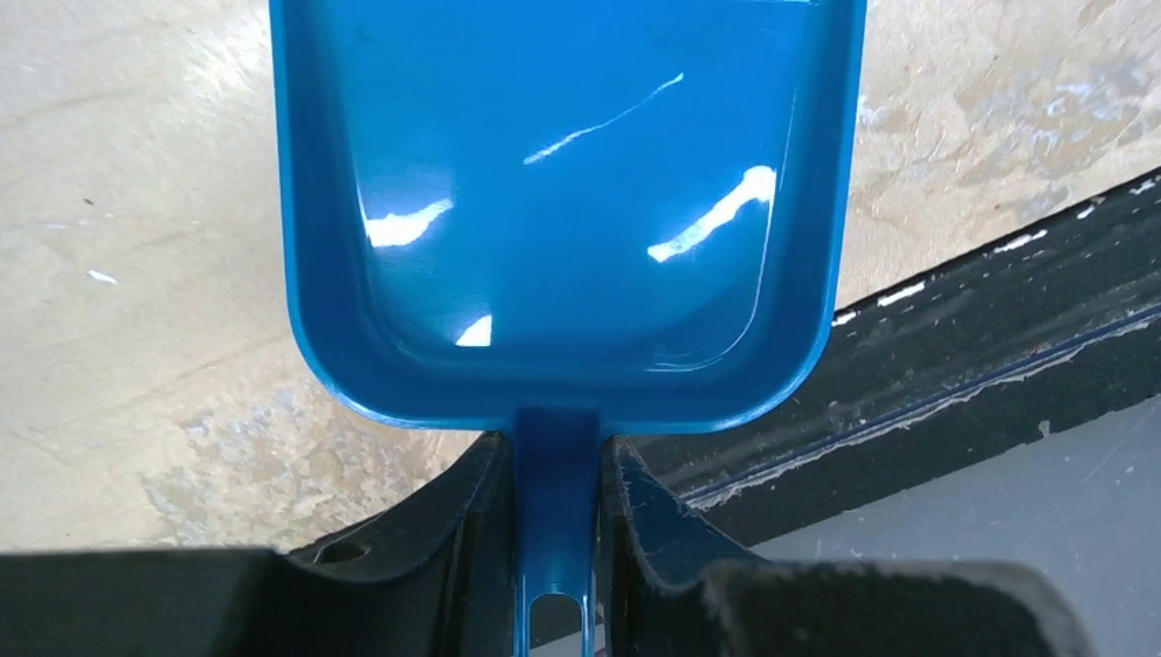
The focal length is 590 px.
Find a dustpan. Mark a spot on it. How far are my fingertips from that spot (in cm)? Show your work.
Where the fingertips would meet: at (557, 430), depth ≈ 14.8 cm
Dustpan: at (563, 205), depth ≈ 13.2 cm
Ahead = object depth − fingertip depth = 13.2 − 14.8 = -1.6 cm
Right of the fingertips ≈ 0.2 cm
Down from the fingertips ≈ -5.3 cm
Distance = √(ahead² + right² + down²) = √((-1.6)² + 0.2² + (-5.3)²) = 5.5 cm
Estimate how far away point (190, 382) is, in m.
0.223
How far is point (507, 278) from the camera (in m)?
0.136
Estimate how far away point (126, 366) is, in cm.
21.6
